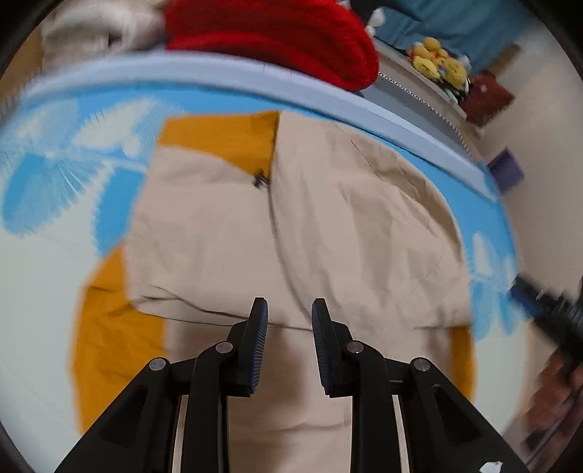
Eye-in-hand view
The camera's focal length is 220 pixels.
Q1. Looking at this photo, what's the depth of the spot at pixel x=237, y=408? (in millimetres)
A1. 177 mm.

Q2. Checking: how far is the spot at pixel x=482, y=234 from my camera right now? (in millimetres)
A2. 536 mm.

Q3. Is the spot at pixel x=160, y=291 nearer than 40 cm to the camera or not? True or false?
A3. True.

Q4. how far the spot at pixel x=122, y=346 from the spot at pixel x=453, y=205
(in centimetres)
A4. 75.4 cm.

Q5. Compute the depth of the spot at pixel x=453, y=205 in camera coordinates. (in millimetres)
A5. 510 mm.

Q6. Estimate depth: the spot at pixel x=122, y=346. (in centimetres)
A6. 15.9 cm.

